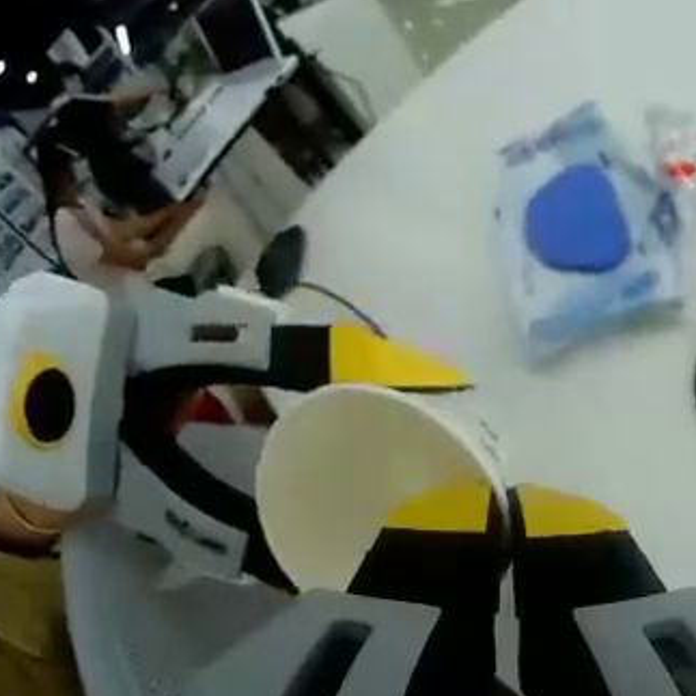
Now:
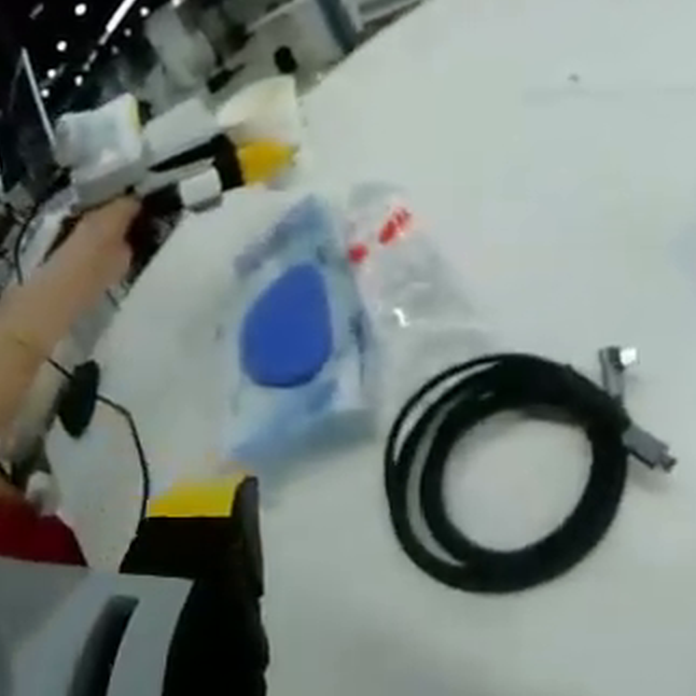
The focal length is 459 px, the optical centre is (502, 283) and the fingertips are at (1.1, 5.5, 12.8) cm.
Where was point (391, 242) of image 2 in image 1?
out of view
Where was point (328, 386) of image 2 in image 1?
[647, 278]
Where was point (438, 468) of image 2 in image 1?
out of view
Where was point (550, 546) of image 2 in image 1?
out of view
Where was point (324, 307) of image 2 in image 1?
[615, 207]
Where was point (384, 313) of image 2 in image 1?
out of view
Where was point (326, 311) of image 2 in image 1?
[618, 211]
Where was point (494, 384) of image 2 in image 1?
out of view
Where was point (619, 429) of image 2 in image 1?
out of view
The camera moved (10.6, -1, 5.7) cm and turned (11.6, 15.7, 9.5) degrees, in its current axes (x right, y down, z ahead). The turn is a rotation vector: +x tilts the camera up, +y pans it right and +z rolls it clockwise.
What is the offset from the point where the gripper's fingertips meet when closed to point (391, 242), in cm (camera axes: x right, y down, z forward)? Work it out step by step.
In image 1: out of view, so can't triangulate
Depth ≈ 23.4 cm
Right of the camera = (x - centre x) * depth / focal length = (391 - 502) * 23.4 / 459 = -5.7 cm
Down from the camera = (y - centre y) * depth / focal length = (242 - 283) * 23.4 / 459 = -2.1 cm
From the fingertips = (right, down, depth) - fingertips = (-5.7, -2.1, 23.4) - (1.1, 5.5, 12.8) = (-6.8, -7.6, 10.6) cm
Would closing now pinch that exact spot? no
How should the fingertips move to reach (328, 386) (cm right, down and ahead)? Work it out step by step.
In image 1: (647, 278)
Lens distortion: too large to triangulate
Depth ≈ 22.5 cm
Right of the camera ≈ -9.1 cm
Down from the camera ≈ 5.5 cm
From the fingertips = (right, down, depth) - fingertips = (-9.1, 5.5, 22.5) - (1.1, 5.5, 12.8) = (-10.2, 0.0, 9.7) cm
Would closing now pinch that exact spot? no
